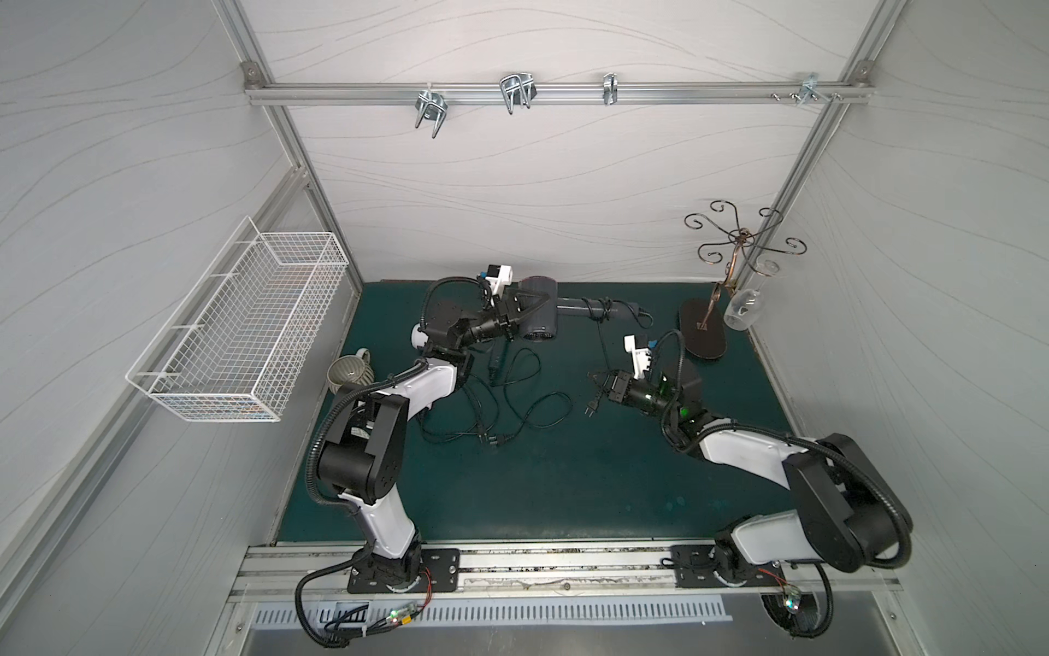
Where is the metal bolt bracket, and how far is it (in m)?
(809, 88), 0.785 m
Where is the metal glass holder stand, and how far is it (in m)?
(738, 240), 0.898 m
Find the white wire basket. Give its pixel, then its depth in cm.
(237, 347), 69.7 cm
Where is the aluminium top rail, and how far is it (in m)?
(255, 92), 0.778 m
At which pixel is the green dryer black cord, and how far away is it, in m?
(571, 400), 0.969 m
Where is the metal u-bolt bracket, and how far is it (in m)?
(518, 89), 0.789 m
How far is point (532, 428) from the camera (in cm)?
94.8
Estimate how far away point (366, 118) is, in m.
0.882
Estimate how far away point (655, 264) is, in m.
1.202
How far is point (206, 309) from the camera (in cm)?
64.7
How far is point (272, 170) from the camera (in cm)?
86.7
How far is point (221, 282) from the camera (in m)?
0.684
